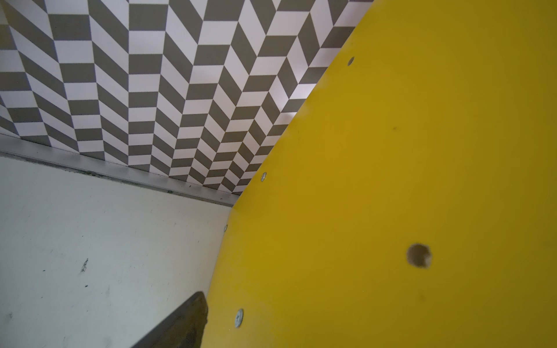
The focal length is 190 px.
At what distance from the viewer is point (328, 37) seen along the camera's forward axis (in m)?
0.189

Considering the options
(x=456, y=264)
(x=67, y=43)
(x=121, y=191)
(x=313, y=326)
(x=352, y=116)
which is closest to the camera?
(x=456, y=264)

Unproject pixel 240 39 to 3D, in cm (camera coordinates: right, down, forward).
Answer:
(-4.9, -12.7, 18.1)

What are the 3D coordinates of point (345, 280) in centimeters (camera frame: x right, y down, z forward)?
(1.9, 3.2, 7.0)

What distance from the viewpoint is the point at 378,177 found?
7.3 centimetres

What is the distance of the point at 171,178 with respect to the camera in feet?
1.020

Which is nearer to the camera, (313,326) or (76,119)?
(313,326)

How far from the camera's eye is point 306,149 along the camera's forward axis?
0.468 ft

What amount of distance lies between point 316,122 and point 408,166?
0.094 meters

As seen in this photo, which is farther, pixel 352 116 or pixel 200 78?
pixel 200 78

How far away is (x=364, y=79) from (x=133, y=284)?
29.3 cm

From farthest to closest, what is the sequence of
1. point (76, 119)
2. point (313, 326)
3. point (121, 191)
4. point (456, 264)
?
point (121, 191) > point (76, 119) > point (313, 326) > point (456, 264)

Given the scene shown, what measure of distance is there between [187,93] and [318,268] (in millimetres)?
224

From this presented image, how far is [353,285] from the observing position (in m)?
0.066

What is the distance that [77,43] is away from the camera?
0.170 meters

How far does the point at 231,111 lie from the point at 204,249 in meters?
0.183

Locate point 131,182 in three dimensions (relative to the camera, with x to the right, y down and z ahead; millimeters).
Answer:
(-234, -3, 282)

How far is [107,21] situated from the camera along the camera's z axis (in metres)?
0.161

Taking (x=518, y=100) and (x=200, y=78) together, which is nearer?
(x=518, y=100)

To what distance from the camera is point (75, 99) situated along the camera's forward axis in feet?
0.672

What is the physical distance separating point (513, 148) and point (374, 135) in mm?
42

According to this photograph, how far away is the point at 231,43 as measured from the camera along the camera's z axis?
183 millimetres

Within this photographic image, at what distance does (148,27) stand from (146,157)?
16.4cm
